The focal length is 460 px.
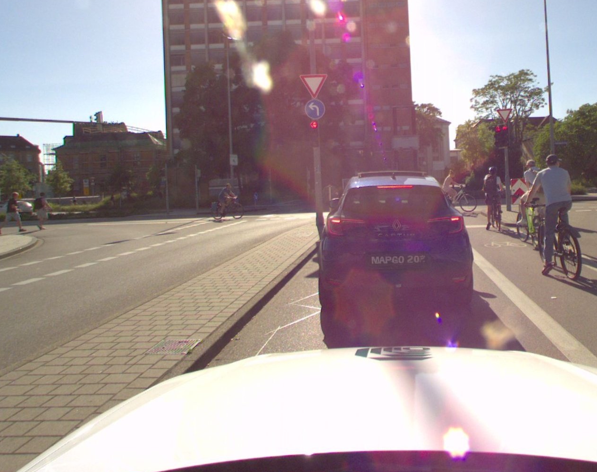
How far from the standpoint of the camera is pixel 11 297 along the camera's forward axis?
7.84 metres

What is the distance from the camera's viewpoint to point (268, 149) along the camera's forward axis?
51539 mm

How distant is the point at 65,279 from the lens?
29.6ft

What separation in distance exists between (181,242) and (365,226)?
29.6ft

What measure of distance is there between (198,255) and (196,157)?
134 feet

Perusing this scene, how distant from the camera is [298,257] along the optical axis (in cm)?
834

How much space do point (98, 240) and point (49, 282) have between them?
7978mm

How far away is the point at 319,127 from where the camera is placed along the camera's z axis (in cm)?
5391

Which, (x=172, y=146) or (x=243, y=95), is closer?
(x=243, y=95)

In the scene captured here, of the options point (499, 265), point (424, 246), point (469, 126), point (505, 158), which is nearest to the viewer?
point (424, 246)

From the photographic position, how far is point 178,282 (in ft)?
22.8

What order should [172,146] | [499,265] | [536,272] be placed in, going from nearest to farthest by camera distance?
[536,272] → [499,265] → [172,146]

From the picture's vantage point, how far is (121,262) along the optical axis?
34.1 feet

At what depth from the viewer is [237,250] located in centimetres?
1070

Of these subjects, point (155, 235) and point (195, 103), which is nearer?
point (155, 235)

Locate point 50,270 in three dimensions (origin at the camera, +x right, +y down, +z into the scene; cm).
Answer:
(-470, 58, 1026)

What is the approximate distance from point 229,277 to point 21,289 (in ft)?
11.8

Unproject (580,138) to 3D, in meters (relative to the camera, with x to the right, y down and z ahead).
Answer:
(25.30, -8.43, 36.60)

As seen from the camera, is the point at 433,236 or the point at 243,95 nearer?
the point at 433,236

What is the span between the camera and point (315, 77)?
44.8 ft

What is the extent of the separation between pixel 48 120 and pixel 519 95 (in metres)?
54.8

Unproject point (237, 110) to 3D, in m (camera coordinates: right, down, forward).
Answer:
(-6.47, -13.83, 51.85)

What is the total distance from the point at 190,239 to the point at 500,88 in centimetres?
6288
